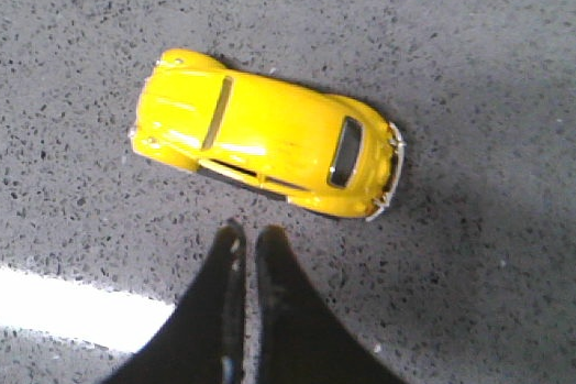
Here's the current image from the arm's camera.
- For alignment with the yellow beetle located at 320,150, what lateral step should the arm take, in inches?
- Right by 1.1 in
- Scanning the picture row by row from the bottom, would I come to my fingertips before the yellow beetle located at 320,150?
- Yes
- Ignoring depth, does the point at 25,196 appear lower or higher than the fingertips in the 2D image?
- Higher
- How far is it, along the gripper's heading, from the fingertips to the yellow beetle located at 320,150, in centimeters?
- 7.7 cm
